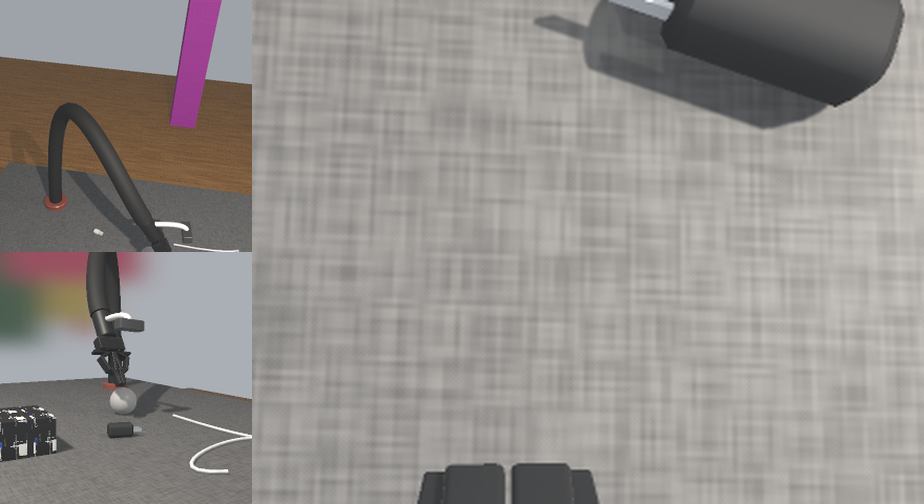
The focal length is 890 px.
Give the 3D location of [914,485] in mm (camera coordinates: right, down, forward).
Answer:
(75, 54, 212)

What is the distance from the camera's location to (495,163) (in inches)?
8.16

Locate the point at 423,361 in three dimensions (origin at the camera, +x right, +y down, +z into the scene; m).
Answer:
(-0.037, 0.025, 0.199)

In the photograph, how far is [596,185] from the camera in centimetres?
21.0

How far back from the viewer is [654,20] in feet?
0.715

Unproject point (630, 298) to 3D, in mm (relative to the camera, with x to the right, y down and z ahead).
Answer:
(10, 11, 208)

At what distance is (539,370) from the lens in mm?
203

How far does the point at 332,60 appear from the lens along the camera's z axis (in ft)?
0.672

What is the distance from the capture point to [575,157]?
0.210 metres

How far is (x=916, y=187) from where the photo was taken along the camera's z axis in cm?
22.2

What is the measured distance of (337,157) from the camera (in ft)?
0.663

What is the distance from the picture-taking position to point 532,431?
200 mm
